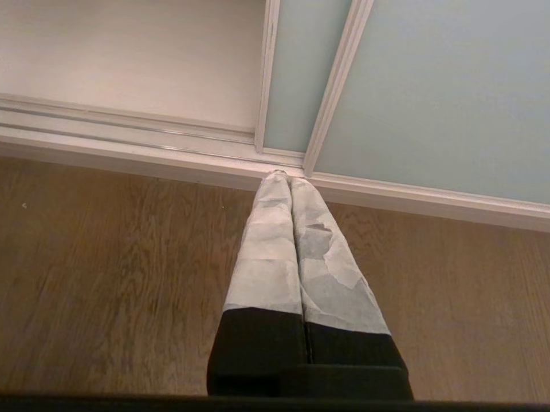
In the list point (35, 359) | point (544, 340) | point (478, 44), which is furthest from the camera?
point (544, 340)

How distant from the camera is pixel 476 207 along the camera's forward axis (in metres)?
0.767

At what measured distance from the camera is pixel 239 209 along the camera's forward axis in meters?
0.767

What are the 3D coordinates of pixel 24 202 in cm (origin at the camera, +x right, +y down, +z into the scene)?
(-51.1, -0.6, 71.6)

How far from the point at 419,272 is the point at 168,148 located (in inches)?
22.18

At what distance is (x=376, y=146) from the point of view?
64.2 cm

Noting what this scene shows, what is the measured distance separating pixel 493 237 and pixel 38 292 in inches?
36.31

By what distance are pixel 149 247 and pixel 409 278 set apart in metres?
0.520

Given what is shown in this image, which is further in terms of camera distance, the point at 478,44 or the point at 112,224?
the point at 112,224

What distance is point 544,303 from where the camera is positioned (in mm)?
767

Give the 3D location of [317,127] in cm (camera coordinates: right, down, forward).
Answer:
(6.8, -13.0, 61.9)

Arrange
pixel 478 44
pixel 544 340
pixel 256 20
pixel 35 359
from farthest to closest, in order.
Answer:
pixel 256 20 > pixel 544 340 > pixel 35 359 > pixel 478 44

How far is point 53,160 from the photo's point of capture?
754 millimetres

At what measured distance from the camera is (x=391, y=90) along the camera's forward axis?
1.738 ft

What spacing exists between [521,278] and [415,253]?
0.738ft

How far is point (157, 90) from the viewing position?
2.550 ft

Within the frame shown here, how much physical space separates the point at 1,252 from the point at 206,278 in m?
0.396

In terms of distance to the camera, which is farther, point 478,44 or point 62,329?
point 62,329

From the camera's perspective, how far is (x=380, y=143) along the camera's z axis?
2.073 feet

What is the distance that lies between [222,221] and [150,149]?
20.4 cm

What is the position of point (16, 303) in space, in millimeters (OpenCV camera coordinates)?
(-468, 177, 632)

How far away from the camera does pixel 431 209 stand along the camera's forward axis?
0.792 m

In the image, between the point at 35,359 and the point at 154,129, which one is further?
the point at 154,129
